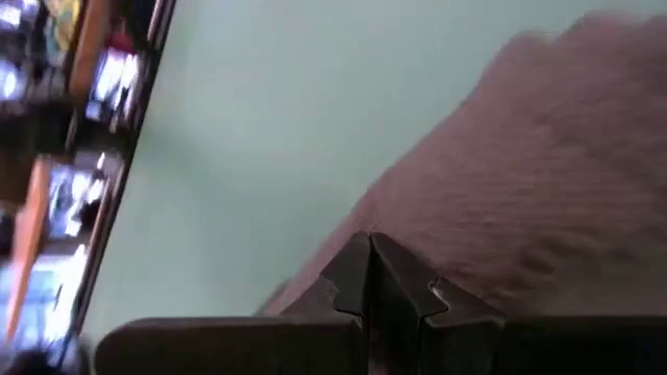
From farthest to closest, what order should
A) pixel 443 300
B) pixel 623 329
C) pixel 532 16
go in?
pixel 532 16
pixel 443 300
pixel 623 329

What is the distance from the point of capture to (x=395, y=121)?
0.21 m

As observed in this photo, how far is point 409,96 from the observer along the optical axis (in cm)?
20.3

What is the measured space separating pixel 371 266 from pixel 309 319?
2.08 inches

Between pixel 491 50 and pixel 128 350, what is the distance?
0.19 metres

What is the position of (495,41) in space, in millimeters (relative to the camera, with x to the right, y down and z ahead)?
(80, -75, 168)

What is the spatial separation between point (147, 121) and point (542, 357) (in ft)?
2.18

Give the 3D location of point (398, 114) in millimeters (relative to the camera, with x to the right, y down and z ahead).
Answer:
(38, -47, 207)

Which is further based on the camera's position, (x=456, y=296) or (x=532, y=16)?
(x=532, y=16)

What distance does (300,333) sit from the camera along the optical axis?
3.5 centimetres

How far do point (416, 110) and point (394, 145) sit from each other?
2.4 centimetres

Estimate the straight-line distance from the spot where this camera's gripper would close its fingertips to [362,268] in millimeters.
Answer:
31

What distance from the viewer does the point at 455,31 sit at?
0.612 ft

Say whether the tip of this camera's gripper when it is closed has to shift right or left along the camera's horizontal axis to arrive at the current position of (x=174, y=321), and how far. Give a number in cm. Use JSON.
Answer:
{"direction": "left", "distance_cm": 2.7}

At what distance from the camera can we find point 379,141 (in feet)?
0.71

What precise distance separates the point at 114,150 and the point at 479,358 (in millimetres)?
620

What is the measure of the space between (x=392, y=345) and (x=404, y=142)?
0.14 meters

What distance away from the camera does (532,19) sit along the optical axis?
157 millimetres

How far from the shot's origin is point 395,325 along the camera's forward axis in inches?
2.96

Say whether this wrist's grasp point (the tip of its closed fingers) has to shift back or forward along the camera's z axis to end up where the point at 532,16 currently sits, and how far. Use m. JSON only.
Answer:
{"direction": "forward", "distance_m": 0.047}

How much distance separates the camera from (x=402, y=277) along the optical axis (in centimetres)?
7.4

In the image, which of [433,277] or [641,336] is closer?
[641,336]

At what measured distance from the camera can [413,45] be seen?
20.8cm

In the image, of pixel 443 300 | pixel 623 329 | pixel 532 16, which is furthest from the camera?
pixel 532 16

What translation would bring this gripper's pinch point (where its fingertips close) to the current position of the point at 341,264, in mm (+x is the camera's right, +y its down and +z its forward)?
(-9, -2, -29)

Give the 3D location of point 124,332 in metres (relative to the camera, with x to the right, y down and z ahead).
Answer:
(-0.023, 0.015, 0.036)

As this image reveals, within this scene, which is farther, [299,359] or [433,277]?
[433,277]
